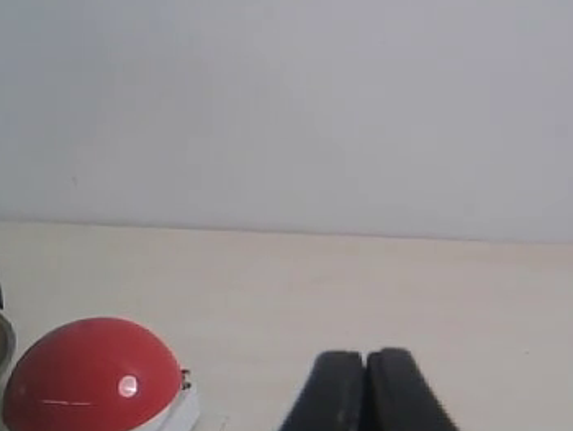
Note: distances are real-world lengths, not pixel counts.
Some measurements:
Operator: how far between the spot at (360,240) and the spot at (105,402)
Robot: 12.9 inches.
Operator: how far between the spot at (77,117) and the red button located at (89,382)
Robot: 13.5 inches.
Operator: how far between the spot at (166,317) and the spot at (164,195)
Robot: 6.3 inches.
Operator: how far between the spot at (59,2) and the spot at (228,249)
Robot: 9.5 inches.
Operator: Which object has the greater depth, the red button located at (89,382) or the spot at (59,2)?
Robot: The spot at (59,2).
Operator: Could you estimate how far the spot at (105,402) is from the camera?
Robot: 16.4 inches.
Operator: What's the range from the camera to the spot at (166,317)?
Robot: 23.4 inches.
